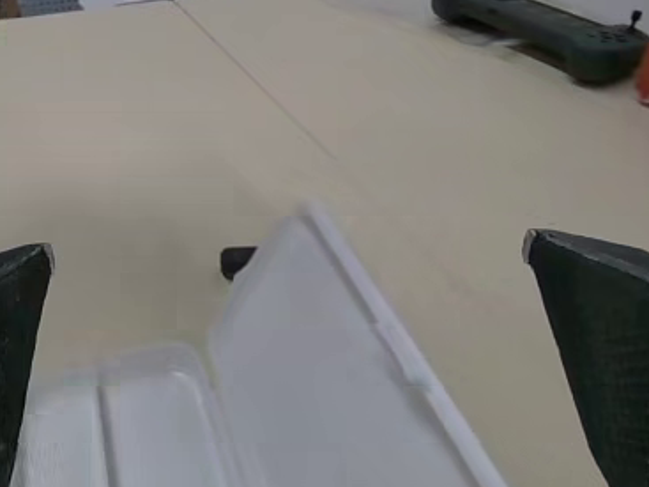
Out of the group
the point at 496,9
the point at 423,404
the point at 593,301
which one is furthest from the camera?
the point at 496,9

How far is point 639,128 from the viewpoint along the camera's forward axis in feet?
1.92

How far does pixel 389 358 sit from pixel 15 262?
0.15m

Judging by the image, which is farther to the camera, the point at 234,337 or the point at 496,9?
the point at 496,9

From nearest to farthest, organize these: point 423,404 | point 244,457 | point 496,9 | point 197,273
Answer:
1. point 423,404
2. point 244,457
3. point 197,273
4. point 496,9

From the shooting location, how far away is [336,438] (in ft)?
0.78

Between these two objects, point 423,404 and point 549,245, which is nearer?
point 549,245

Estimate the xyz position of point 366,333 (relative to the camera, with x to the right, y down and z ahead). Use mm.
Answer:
(13, 29, 236)

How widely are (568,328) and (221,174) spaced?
394 millimetres

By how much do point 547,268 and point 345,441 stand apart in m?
0.15

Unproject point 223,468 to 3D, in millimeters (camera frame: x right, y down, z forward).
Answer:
(-41, 91, 286)

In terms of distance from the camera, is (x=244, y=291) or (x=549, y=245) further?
(x=244, y=291)

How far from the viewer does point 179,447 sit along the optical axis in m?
0.29

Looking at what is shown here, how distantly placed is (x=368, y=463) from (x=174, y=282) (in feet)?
0.61

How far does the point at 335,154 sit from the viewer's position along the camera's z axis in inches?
20.00

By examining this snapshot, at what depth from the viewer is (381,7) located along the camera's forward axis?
0.77 metres

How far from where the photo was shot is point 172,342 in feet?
1.12

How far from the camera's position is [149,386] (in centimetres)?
31.5

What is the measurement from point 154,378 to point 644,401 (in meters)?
0.27

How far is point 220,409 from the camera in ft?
1.00

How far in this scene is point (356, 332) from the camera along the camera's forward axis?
240 millimetres

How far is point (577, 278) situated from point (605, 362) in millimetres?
12

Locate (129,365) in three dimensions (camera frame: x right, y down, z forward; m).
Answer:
(-0.092, 0.058, 0.323)
